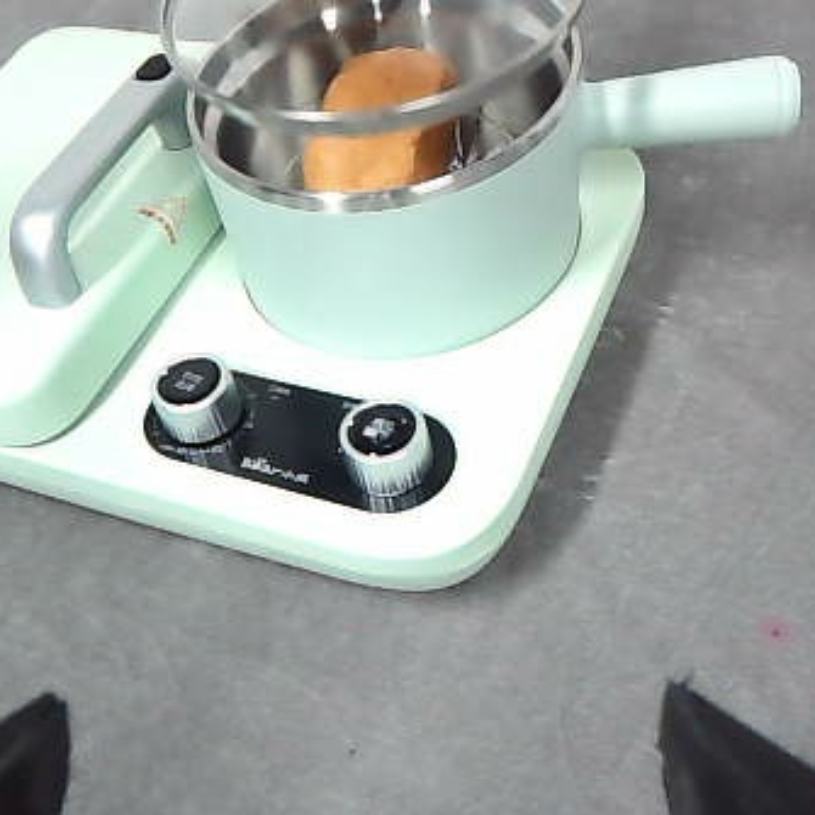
- gripper lateral delta to the dials at (298, 426) (cm): 2.6 to the left
- the dials at (298, 426) forward separation from the gripper tips along the gripper's pointing direction (cm): 30.8
